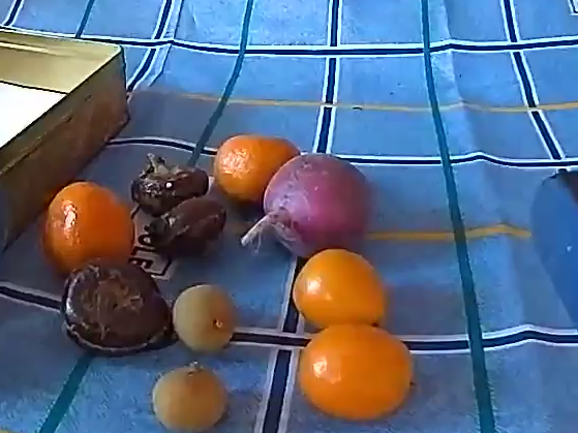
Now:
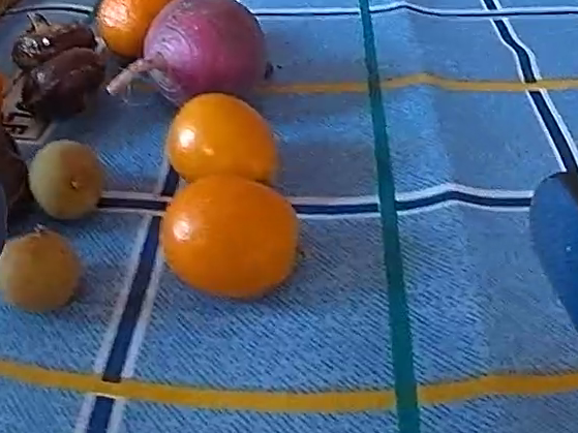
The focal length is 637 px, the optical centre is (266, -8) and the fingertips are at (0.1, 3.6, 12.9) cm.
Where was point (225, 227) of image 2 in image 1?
[350, 364]
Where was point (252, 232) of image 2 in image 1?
[372, 368]
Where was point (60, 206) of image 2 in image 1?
[202, 342]
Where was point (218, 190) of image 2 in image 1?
[351, 337]
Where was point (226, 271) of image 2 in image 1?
[350, 399]
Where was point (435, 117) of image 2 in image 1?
[512, 265]
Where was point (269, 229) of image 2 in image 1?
[386, 366]
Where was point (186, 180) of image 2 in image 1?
[310, 321]
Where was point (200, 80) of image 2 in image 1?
[319, 234]
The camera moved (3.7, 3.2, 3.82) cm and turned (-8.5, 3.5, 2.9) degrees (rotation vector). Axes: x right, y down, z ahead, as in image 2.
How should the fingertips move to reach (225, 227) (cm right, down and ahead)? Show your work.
In image 1: (350, 364)
Lens distortion: too large to triangulate
Depth by eye ≈ 16.9 cm
Right of the camera ≈ -1.1 cm
Down from the camera ≈ 6.6 cm
From the fingertips = (right, down, depth) - fingertips = (-1.1, 6.6, 16.9) - (0.1, 3.6, 12.9) = (-1.2, 3.0, 4.0) cm
If I closed now, would that point be between the fingertips? no
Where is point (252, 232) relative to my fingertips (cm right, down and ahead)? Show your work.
In image 1: (372, 368)
Lens distortion: too large to triangulate
Depth by eye ≈ 16.9 cm
Right of the camera ≈ -0.4 cm
Down from the camera ≈ 6.7 cm
From the fingertips = (right, down, depth) - fingertips = (-0.4, 6.7, 16.9) - (0.1, 3.6, 12.9) = (-0.5, 3.1, 4.0) cm
If I closed now, would that point be between the fingertips? no
